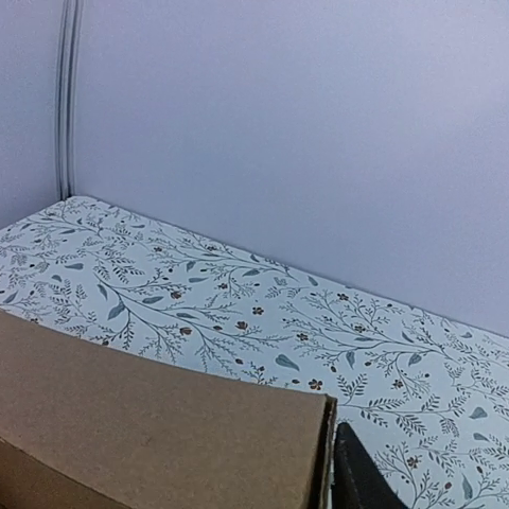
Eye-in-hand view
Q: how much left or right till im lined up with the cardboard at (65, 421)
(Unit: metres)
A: For the cardboard at (65, 421): 0.057 m left.
